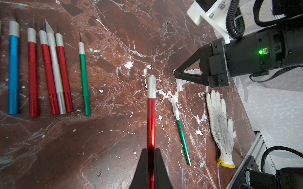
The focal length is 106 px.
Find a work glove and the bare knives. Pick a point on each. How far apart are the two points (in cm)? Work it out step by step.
Work glove: at (219, 124), depth ≈ 34.1 cm
Bare knives: at (32, 78), depth ≈ 13.2 cm
Offset in the image plane ≈ 38.6 cm
Depth offset = 34.1 - 13.2 = 20.9 cm
Distance = √(offset in the image plane² + depth offset²) = √(38.6² + 20.9²) = 43.9 cm
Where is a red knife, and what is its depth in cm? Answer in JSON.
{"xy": [151, 117], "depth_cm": 9.7}
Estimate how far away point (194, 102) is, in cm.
31.1
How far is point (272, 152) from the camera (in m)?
0.519
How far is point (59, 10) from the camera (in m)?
0.177
